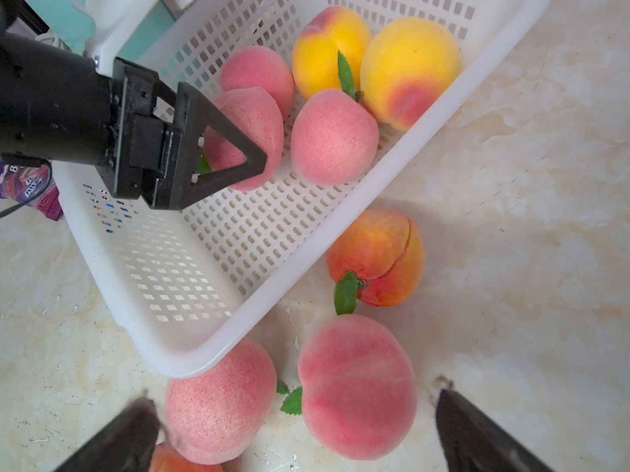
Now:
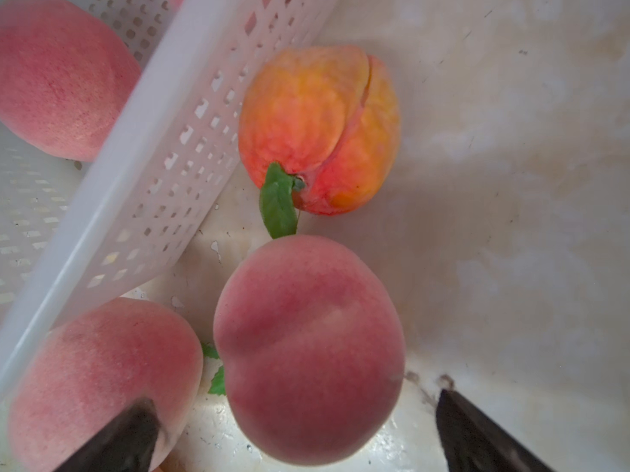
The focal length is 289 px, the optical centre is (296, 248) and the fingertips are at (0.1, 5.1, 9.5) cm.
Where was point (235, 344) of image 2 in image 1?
[322, 369]
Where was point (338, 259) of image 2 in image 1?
[384, 333]
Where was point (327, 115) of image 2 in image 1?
[386, 254]
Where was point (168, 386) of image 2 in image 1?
[264, 395]
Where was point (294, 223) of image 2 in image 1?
[353, 306]
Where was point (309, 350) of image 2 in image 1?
[367, 378]
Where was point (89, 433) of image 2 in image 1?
[225, 409]
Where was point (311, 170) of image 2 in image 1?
[371, 279]
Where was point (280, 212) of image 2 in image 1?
[346, 298]
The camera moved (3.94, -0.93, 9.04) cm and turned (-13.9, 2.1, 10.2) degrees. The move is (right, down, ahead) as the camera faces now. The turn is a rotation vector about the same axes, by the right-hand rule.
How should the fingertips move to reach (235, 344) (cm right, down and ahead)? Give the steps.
Same point in image 1: (322, 369)
Lens distortion: small
Corrected for the turn = (322, 369) rotated by (13.9, -2.1, -10.2) degrees = (324, 288)
Disparity in x = 324 - 235 = 89 px
Pixels from centre = 324 - 296 = 28 px
Depth = (focal length * move right - pixels from centre * move ahead) / disparity = (289 * 3.94 - 28 * 9.04) / 89 = (1138.66 - 253.12) / 89 = 885.54 / 89 = 9.9 cm
Right of the camera ≈ -2.1 cm
Down from the camera ≈ 3.1 cm
Offset = (right, down, depth) - fingertips = (-2.1, 3.1, 9.9) - (0.1, 5.1, 9.5) = (-2.2, -2.0, 0.4) cm
Would closing now pinch that exact spot? maybe
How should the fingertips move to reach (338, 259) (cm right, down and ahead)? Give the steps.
Same point in image 1: (384, 333)
Lens distortion: small
Corrected for the turn = (384, 333) rotated by (13.9, -2.1, -10.2) degrees = (377, 245)
Disparity in x = 377 - 338 = 39 px
Pixels from centre = 377 - 296 = 81 px
Depth = (focal length * move right - pixels from centre * move ahead) / disparity = (289 * 3.94 - 81 * 9.04) / 39 = (1138.66 - 732.24) / 39 = 406.42 / 39 = 10.4 cm
Right of the camera = (x - centre x) * depth / focal length = (338 - 296) * 10.4 / 289 = 1.5 cm
Down from the camera = (y - centre y) * depth / focal length = (259 - 248) * 10.4 / 289 = 0.4 cm
Offset = (right, down, depth) - fingertips = (1.5, 0.4, 10.4) - (0.1, 5.1, 9.5) = (1.4, -4.7, 0.9) cm
Would closing now pinch that exact spot? no
